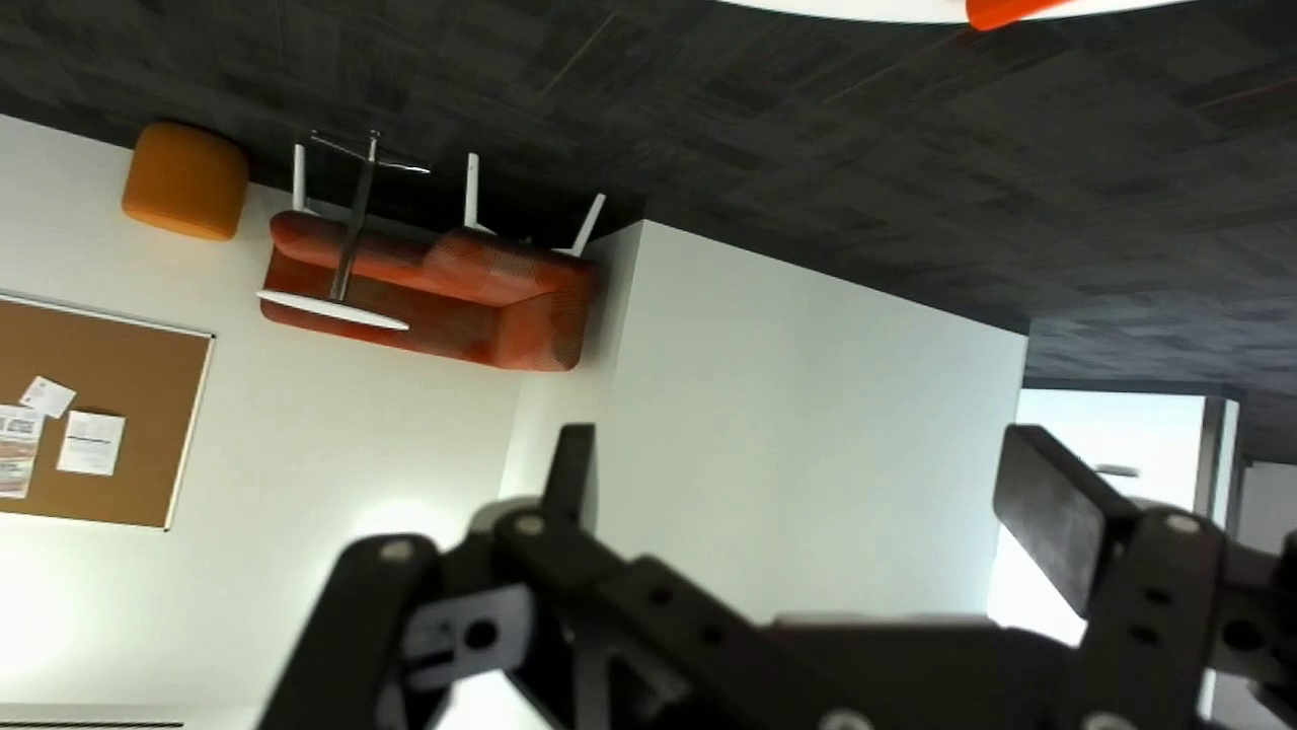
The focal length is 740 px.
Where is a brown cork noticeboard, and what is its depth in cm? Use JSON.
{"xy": [163, 406], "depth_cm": 518.5}
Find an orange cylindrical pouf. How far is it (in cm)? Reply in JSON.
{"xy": [184, 183], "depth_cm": 470.0}
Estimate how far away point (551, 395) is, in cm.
531.8
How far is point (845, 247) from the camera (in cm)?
423.4
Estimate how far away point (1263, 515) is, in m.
6.325
